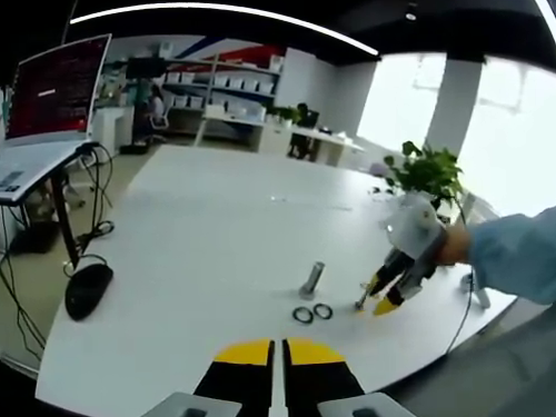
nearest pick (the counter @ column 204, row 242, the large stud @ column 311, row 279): The large stud
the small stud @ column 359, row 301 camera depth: 37.0cm
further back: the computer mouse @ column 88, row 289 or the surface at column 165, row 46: The surface at column 165, row 46
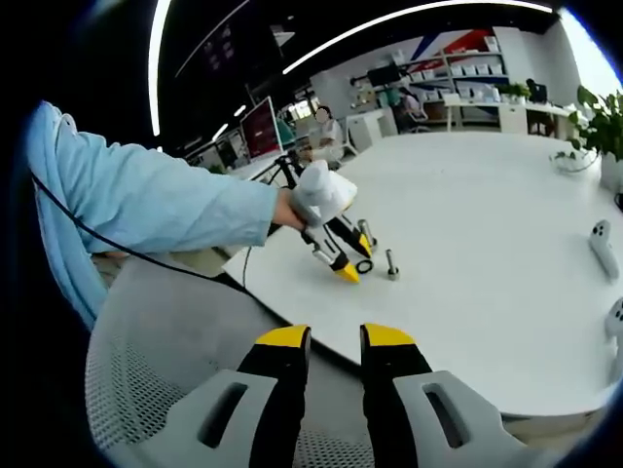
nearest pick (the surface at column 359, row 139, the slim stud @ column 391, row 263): The slim stud @ column 391, row 263
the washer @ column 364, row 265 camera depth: 37.8cm
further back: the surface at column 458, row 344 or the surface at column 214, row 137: The surface at column 214, row 137
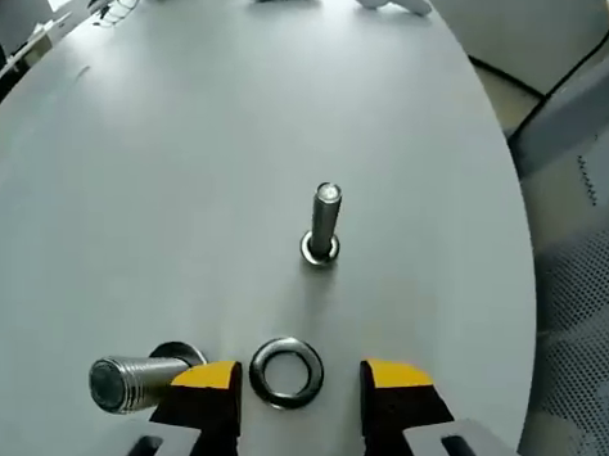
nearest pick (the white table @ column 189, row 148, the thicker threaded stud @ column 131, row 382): The thicker threaded stud
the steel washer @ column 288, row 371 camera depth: 12.1cm
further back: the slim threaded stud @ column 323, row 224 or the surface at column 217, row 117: The surface at column 217, row 117
